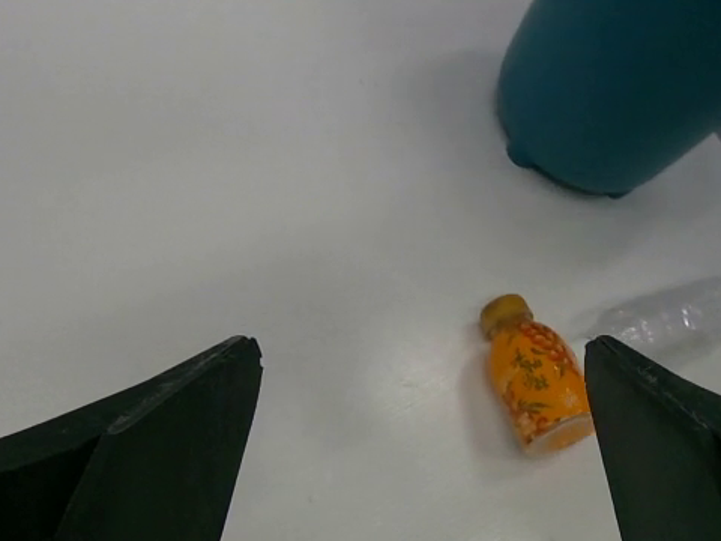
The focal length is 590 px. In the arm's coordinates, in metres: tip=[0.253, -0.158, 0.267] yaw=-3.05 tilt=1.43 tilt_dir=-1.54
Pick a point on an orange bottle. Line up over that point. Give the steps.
Orange bottle: pixel (535, 373)
Where the gripper would land: (270, 501)
Error right in the picture ≈ 0.157 m
Error up in the picture ≈ 0.083 m
Picture right, in the arm's axes = (cos(yaw), sin(yaw)) = (cos(-3.05), sin(-3.05)) = (-0.996, -0.091)
Picture up, in the arm's axes = (-sin(yaw), cos(yaw)) = (0.091, -0.996)
Move = error right * picture right + error up * picture up = 0.157 * (-0.996, -0.091) + 0.083 * (0.091, -0.996) = (-0.149, -0.097) m
New position = tip + move = (0.253, -0.158) + (-0.149, -0.097) = (0.104, -0.255) m
Distance to move = sqrt((-0.149)^2 + (-0.097)^2) = 0.178 m
Lined up already (within 0.02 m)? 0.178 >= 0.02, so no
